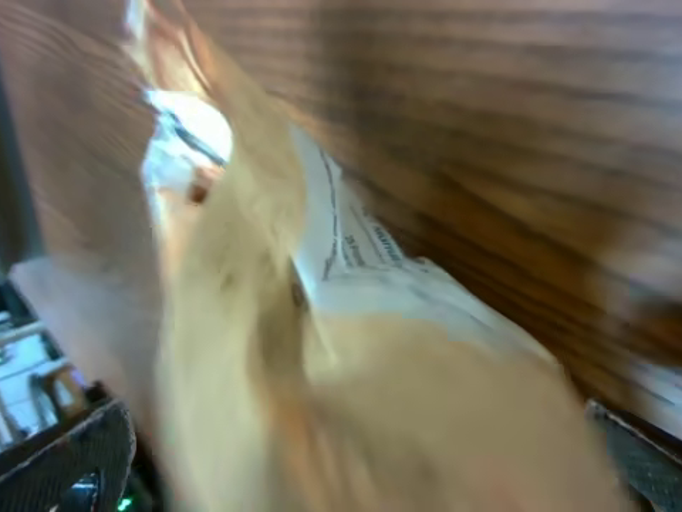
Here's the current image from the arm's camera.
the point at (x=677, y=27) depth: 7.9 cm
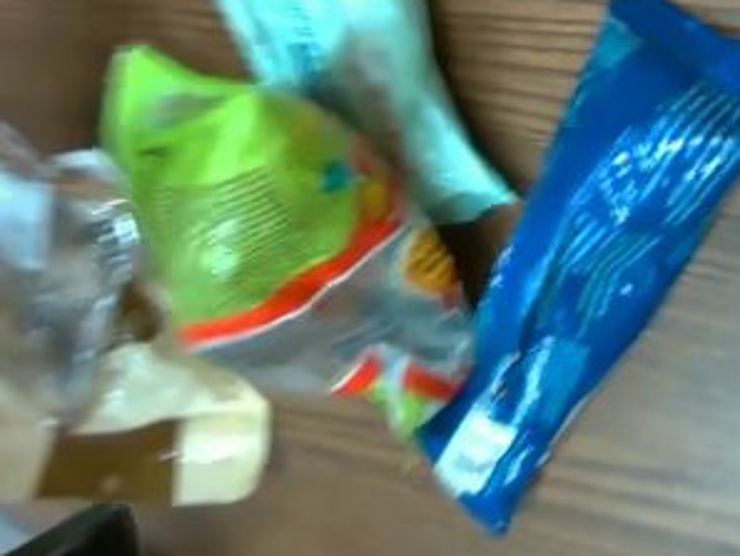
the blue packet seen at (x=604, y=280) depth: 20.8 cm
